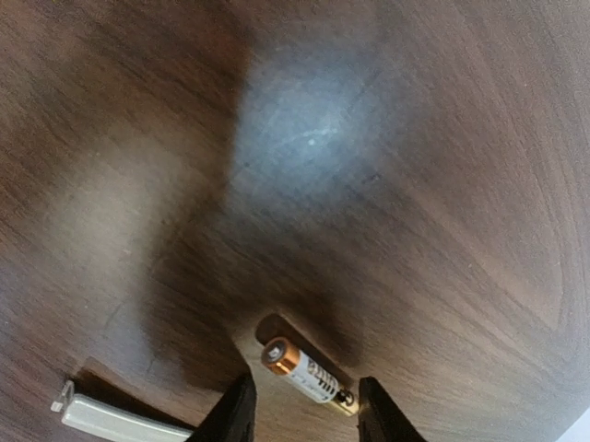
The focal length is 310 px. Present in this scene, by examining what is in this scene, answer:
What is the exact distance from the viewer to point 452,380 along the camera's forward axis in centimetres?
12.0

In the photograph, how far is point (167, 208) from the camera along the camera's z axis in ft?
0.219

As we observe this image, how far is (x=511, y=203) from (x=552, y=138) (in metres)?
0.031

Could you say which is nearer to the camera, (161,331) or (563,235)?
(161,331)

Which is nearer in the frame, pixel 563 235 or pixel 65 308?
pixel 65 308

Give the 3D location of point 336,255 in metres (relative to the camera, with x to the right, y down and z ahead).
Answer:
(0.009, 0.007, 0.081)

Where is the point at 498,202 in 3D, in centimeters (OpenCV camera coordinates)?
(6.3, -0.9, 8.7)

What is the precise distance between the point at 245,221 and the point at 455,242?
0.063 meters

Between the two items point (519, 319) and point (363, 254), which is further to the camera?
point (519, 319)

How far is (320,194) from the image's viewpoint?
0.074 meters

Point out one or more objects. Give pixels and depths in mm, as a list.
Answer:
- tabletop [387, 138]: 71 mm
- pale grey plate [120, 419]: 81 mm

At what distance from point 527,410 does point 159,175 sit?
29.4cm

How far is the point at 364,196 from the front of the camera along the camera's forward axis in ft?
0.250

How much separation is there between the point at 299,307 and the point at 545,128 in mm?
102

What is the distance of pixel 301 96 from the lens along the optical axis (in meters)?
0.064

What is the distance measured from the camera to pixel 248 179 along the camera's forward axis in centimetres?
6.8

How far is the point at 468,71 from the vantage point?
0.069 metres

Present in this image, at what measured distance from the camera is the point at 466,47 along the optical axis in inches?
2.59
